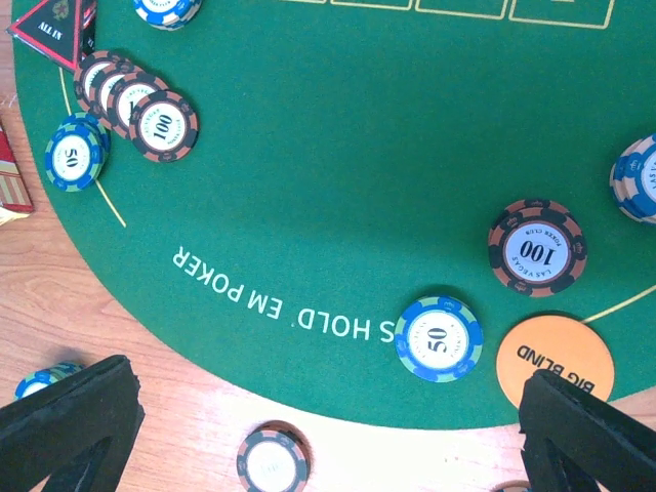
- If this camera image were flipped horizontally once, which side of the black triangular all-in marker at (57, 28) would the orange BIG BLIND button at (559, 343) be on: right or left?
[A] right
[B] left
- B
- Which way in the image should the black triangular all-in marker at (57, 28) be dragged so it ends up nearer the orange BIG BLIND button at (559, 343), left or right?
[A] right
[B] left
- A
